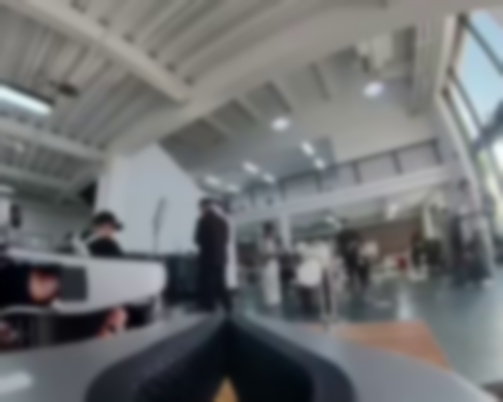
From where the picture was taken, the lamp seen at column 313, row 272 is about 0.44 m away.
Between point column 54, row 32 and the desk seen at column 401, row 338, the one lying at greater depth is point column 54, row 32.
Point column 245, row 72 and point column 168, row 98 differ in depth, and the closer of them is point column 245, row 72.
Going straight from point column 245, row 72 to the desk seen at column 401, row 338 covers 2.11 m.
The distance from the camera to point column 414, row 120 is 5.93 m.
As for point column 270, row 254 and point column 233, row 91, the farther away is point column 270, row 254.
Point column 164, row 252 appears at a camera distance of 3.67 m.
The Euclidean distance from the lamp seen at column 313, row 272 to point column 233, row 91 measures 1.94 m.
